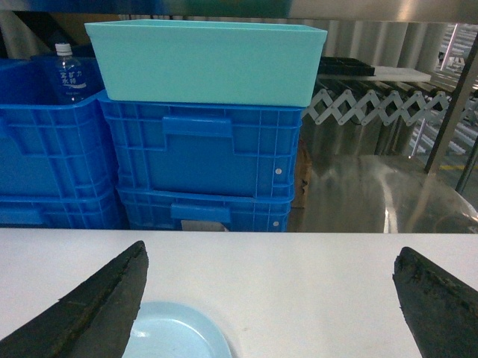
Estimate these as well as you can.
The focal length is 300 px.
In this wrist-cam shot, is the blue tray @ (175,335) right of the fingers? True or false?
False
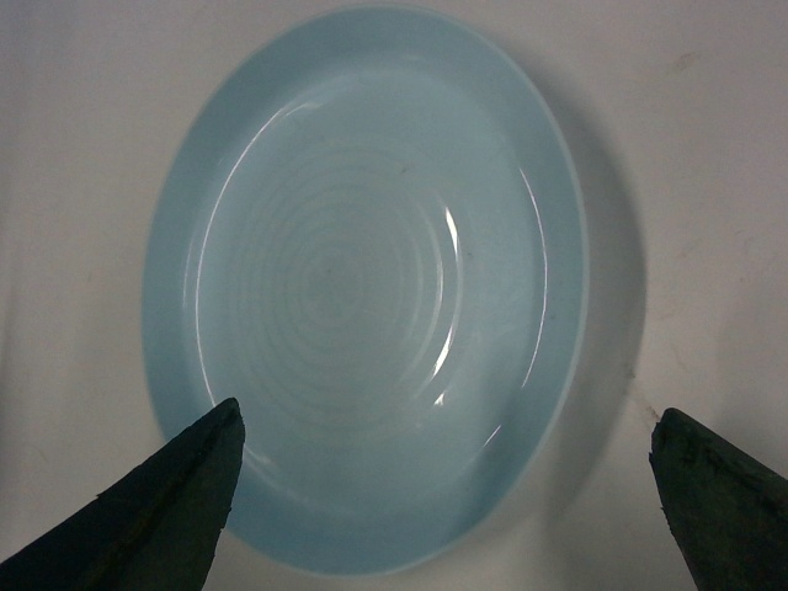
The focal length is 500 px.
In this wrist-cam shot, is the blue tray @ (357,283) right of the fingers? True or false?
False
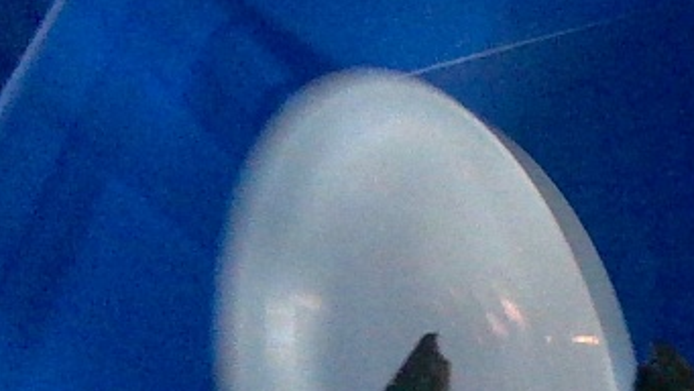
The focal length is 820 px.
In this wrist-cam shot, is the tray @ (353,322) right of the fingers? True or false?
False
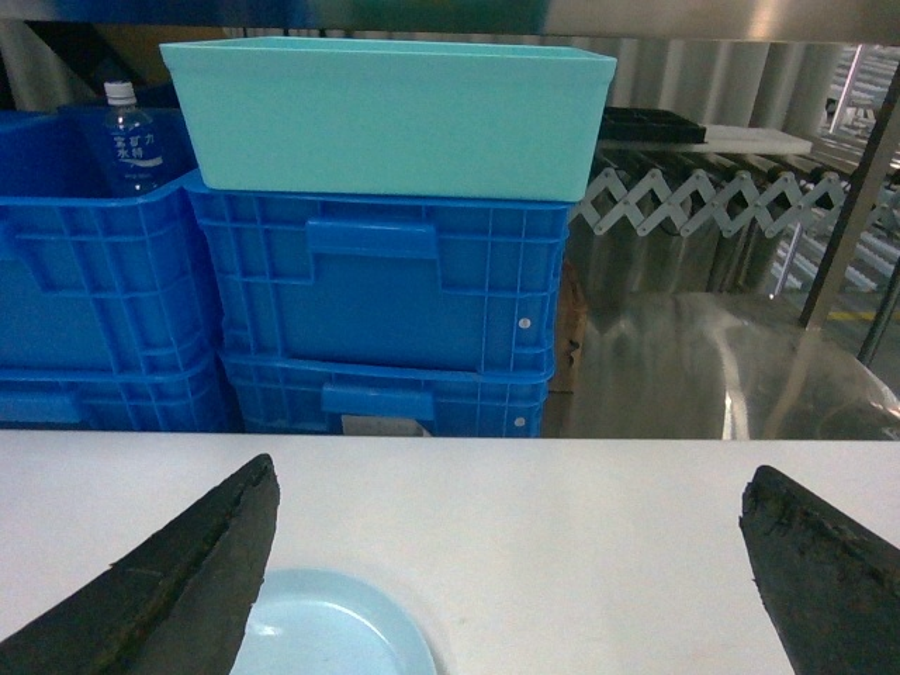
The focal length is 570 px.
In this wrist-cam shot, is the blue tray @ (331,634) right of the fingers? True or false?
False
